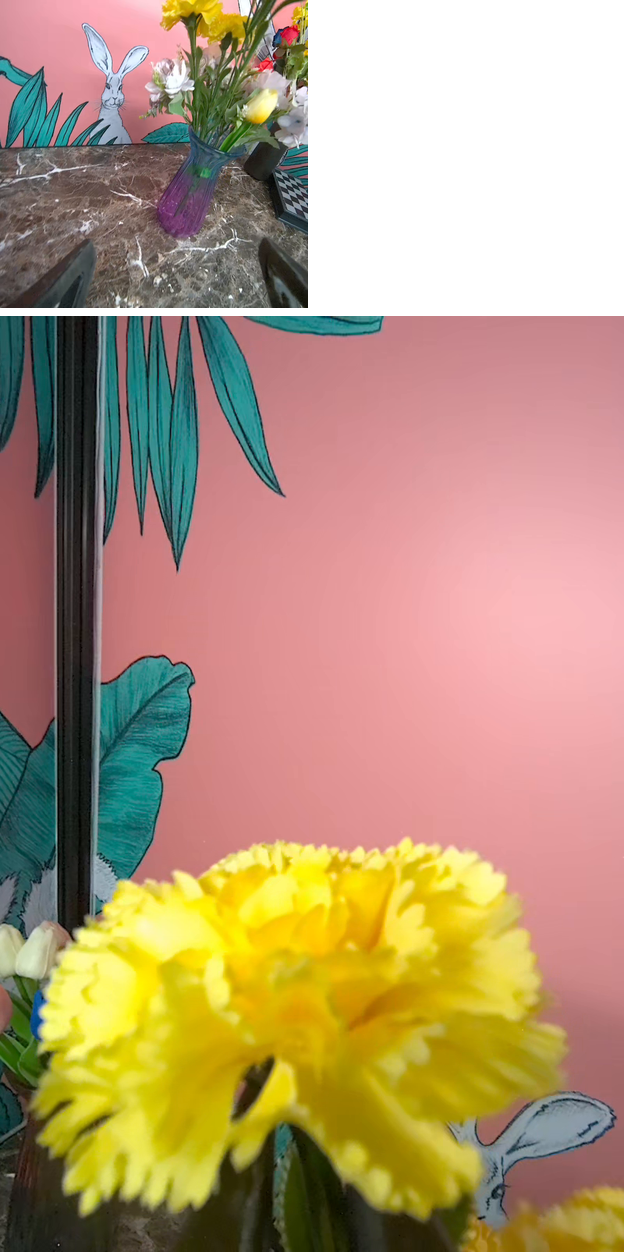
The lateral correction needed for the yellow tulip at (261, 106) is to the right.
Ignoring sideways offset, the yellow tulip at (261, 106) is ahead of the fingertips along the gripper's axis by 156 mm.
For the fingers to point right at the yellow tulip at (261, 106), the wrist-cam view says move up.
